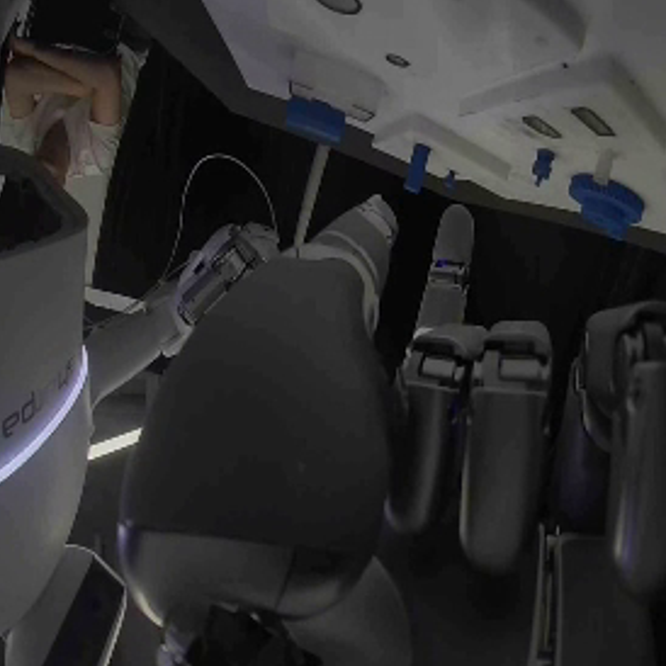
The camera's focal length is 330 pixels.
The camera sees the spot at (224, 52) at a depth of 252 mm.
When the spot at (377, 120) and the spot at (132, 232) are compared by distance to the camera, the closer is the spot at (377, 120).
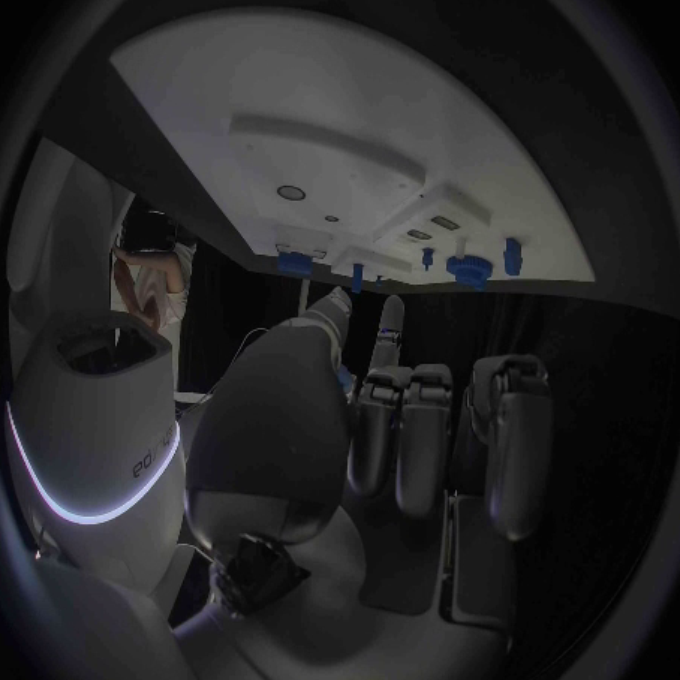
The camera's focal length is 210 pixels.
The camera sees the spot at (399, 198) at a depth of 122 mm.
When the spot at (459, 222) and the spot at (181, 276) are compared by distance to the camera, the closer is the spot at (459, 222).
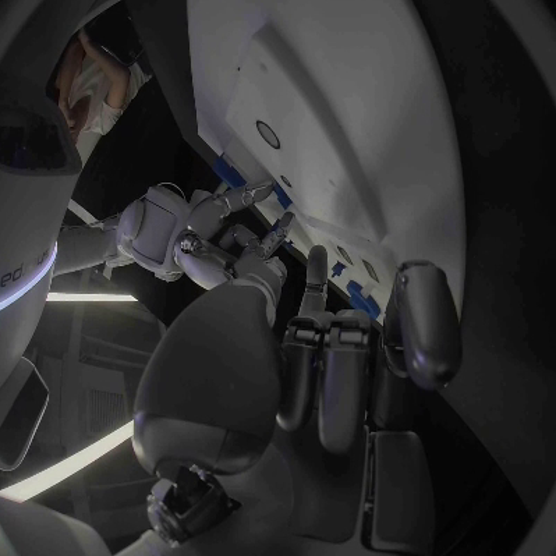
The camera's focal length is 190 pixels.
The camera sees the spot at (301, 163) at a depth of 115 mm.
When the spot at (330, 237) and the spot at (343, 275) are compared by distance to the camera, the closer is the spot at (330, 237).
